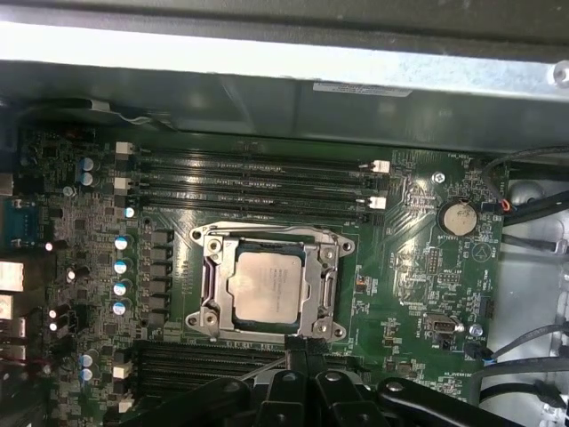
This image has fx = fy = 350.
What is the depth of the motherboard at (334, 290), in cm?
22.6
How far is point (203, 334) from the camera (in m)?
0.230
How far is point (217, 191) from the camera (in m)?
0.219
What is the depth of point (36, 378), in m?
0.234
